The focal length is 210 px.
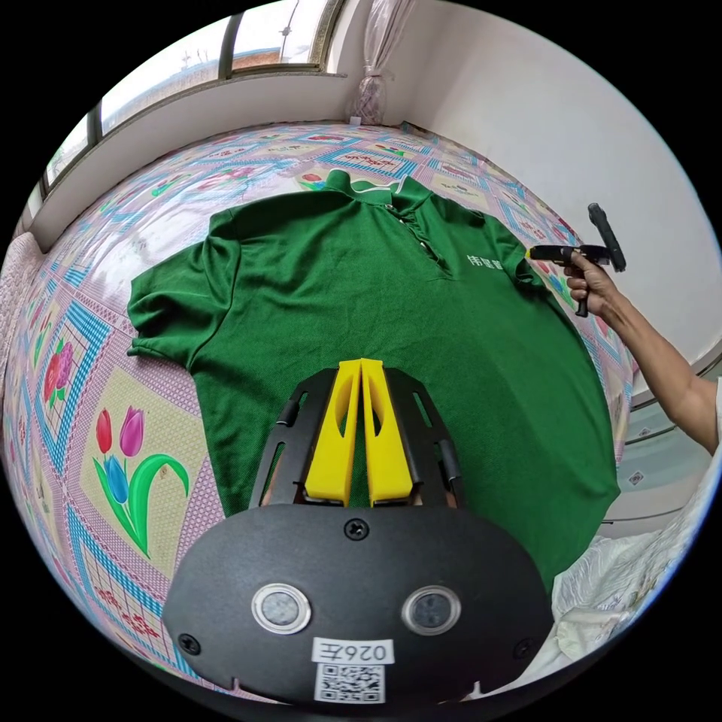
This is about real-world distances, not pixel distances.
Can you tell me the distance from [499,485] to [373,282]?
0.260 meters

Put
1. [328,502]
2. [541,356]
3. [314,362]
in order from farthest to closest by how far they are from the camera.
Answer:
[541,356] > [314,362] > [328,502]

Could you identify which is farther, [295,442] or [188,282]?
[188,282]

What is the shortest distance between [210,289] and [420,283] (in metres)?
0.257

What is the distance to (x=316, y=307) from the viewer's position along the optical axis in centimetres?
21.4

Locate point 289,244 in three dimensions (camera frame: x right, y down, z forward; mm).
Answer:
(-98, -166, 246)

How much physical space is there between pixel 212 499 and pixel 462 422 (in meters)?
0.237

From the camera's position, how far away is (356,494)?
0.505 ft

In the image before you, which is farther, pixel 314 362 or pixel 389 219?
pixel 389 219

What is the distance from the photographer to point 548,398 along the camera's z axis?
220 millimetres

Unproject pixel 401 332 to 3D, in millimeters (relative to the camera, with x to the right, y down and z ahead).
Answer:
(39, -37, 213)

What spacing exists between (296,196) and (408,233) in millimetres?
181

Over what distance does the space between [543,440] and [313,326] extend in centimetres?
30.0

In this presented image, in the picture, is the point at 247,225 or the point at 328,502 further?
the point at 247,225

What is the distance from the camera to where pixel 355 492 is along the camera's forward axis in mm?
155

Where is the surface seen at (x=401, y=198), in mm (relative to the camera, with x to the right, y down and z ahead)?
(73, -322, 323)

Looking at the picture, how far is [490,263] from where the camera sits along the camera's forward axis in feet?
1.029

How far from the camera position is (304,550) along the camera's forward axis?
40 mm

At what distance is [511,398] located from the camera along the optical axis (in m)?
0.206

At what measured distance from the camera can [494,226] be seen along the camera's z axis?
0.354m

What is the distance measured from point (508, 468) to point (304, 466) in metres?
0.215

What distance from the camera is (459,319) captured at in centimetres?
23.2

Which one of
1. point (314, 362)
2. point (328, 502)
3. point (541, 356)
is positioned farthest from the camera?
point (541, 356)
